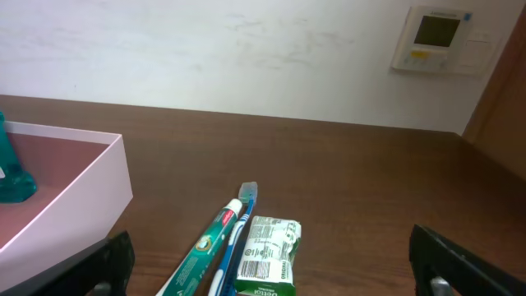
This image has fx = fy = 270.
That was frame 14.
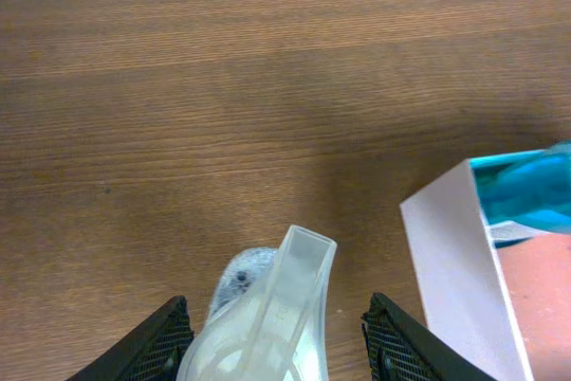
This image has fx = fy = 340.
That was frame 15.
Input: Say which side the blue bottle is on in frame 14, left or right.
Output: Left
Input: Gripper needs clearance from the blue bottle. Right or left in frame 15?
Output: Left
